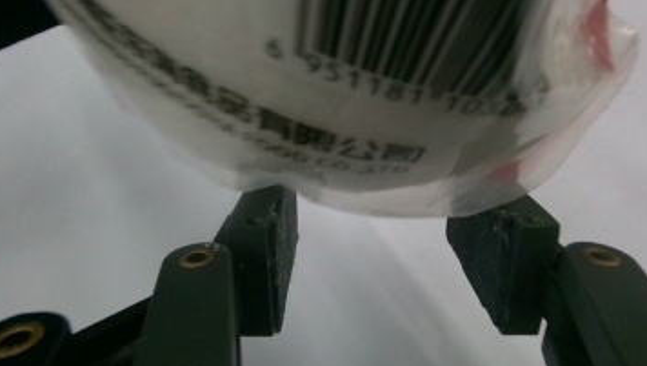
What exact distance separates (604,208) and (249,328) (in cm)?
13.5

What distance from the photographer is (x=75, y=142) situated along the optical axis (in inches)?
8.66

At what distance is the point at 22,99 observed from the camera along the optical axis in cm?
25.6

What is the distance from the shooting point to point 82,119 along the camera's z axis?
0.759ft

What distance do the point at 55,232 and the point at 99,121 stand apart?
0.072 metres

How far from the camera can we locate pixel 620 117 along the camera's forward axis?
0.162 m

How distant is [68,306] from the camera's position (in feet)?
0.523

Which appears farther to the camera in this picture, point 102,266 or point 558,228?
point 102,266

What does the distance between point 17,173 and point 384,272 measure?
0.200 meters

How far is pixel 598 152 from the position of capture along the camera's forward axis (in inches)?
6.07

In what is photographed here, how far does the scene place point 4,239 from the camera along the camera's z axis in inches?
7.39

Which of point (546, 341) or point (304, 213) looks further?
point (304, 213)

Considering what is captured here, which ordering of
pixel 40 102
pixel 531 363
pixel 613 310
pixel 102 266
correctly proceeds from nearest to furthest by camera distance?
pixel 613 310 → pixel 531 363 → pixel 102 266 → pixel 40 102

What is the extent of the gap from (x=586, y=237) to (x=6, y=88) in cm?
34.0

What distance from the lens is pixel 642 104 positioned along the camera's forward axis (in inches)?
6.42

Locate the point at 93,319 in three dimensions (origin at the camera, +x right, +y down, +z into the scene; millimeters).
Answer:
(-86, 51, 153)

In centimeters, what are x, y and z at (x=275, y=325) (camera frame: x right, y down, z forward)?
(-0.9, 2.8, 7.9)

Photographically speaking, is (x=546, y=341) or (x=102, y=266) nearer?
(x=546, y=341)

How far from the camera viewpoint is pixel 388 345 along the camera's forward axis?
12.8 centimetres

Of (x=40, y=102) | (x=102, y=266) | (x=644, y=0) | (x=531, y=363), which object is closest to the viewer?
(x=531, y=363)

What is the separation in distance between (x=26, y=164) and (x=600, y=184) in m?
0.275

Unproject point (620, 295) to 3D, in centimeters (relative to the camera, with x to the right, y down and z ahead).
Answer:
(4.5, 1.7, 5.8)

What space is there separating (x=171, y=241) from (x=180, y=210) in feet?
0.050
